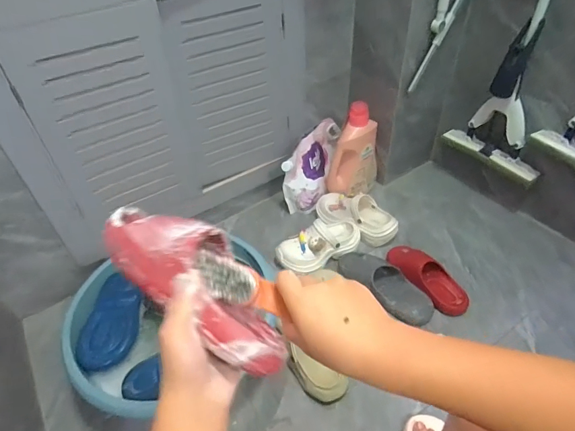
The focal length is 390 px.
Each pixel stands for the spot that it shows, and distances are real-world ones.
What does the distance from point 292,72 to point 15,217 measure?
796 mm

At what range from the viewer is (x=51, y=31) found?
2.455 ft

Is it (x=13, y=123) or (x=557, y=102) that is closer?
(x=13, y=123)

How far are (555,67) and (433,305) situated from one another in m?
0.725

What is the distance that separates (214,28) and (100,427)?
0.963 meters

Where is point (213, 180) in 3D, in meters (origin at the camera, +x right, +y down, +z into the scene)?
(-0.222, -0.104, 1.175)

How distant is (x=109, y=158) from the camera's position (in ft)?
3.059

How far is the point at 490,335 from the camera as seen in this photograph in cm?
93.2

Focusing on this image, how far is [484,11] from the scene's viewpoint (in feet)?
3.618

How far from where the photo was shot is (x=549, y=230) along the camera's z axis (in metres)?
1.202

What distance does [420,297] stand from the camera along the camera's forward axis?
1003 millimetres

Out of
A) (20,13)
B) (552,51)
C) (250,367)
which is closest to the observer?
(250,367)

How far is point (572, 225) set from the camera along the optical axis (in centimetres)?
113.4

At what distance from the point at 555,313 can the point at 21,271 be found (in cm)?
131.2

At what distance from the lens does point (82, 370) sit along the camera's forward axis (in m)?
0.785

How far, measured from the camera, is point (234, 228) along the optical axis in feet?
4.040

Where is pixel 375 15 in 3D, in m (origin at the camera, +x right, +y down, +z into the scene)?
(0.249, -0.568, 1.107)

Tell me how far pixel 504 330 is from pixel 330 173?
659 mm

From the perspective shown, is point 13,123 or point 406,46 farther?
point 406,46

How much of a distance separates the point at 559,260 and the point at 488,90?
536mm

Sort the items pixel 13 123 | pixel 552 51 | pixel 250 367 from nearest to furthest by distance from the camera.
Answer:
pixel 250 367
pixel 13 123
pixel 552 51

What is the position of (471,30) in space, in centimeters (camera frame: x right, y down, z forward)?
(54.3, -54.5, 115.3)
